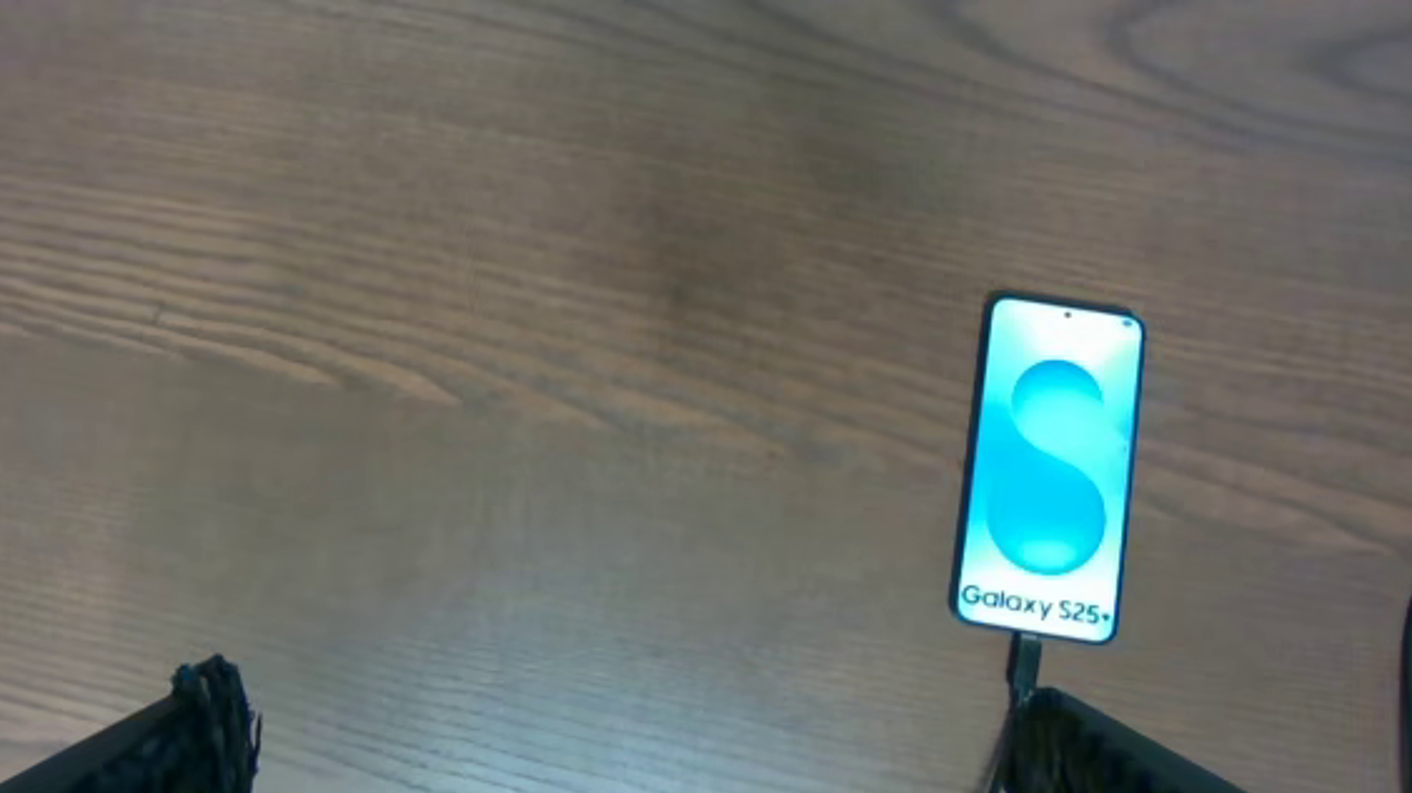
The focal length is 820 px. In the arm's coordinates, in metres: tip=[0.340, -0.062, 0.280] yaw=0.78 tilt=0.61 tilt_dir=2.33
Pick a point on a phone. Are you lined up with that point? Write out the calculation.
Phone: pixel (1055, 421)
Spot straight below the gripper: (618, 615)
Gap right in the picture ≈ 0.204 m
Gap up in the picture ≈ 0.092 m
Picture right, in the arm's axes = (cos(yaw), sin(yaw)) = (cos(0.78), sin(0.78)) = (0.711, 0.703)
Picture up, in the arm's axes = (-sin(yaw), cos(yaw)) = (-0.703, 0.711)
Move = gap right × picture right + gap up × picture up = 0.204 × (0.711, 0.703) + 0.092 × (-0.703, 0.711) = (0.080, 0.209) m
Goal = tip + move = (0.340, -0.062) + (0.080, 0.209) = (0.420, 0.147) m
Distance to move = √(0.080² + 0.209²) = 0.224 m
Lined up (within 0.02 m)? 0.224 ≥ 0.02, so no
